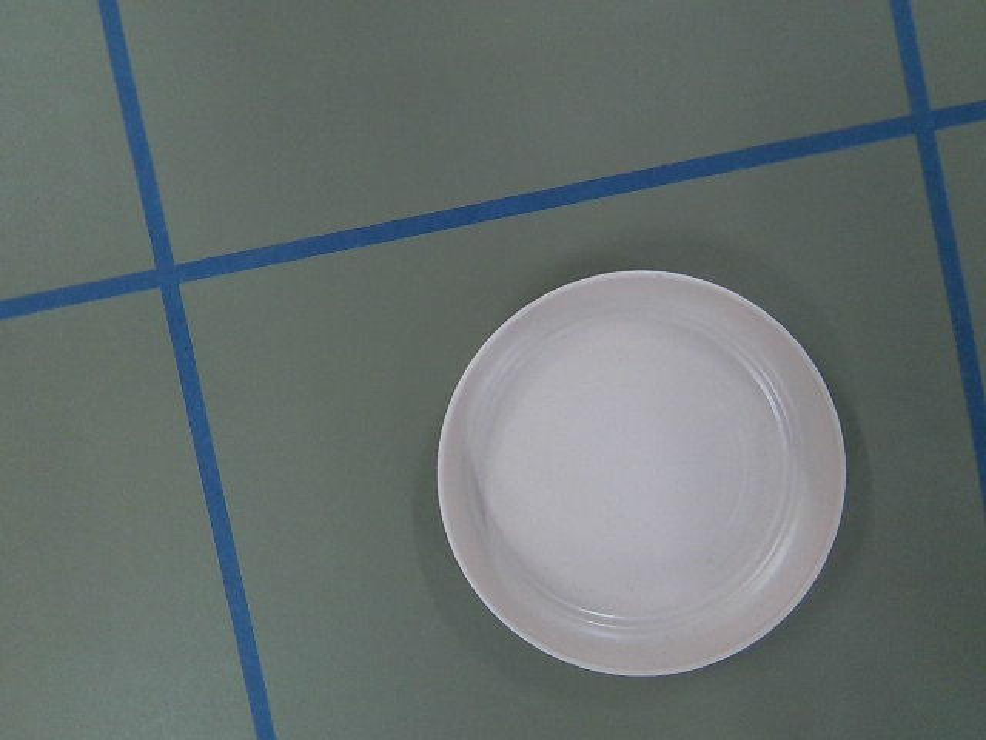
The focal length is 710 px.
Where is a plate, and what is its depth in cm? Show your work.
Position in the image: (641, 454)
Opposite edges: (438, 473), (843, 473)
Size in pixels = 843 - 438 = 405 px
Actual size ≈ 20.1 cm
Distance from the camera = focal length · actual size / size in pixels = 710 · 20.1 / 405 = 35.2 cm
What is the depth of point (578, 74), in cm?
37.1
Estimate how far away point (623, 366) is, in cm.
37.2
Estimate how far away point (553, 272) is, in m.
0.376
